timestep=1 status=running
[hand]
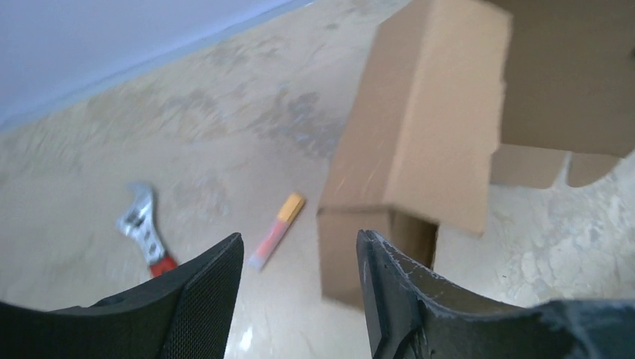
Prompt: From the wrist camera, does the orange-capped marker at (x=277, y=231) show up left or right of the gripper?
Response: Left, that's it.

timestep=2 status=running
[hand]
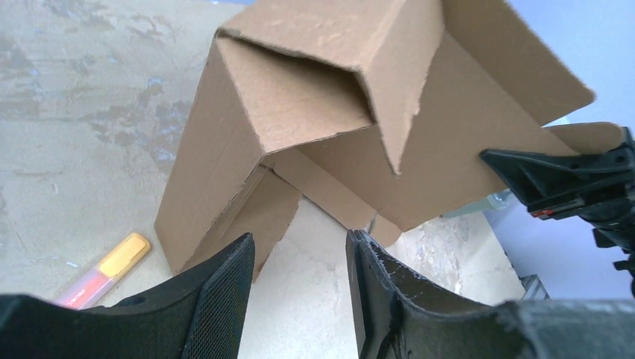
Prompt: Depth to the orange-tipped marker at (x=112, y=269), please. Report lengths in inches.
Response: Approximately 11.1 inches.

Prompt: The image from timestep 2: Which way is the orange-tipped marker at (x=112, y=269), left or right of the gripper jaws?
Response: I'm going with left.

